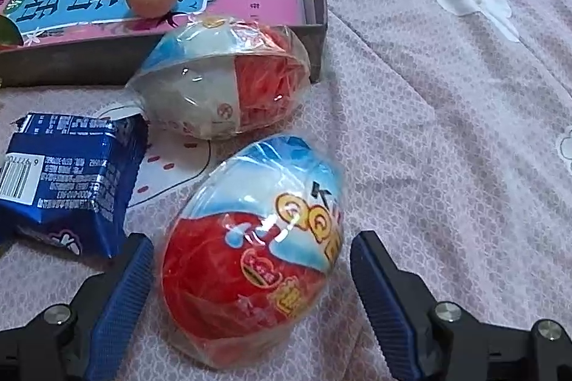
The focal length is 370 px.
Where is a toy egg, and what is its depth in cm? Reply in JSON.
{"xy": [253, 247], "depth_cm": 8.7}
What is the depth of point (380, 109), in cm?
16.8
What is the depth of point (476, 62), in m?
0.183
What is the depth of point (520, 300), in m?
0.108
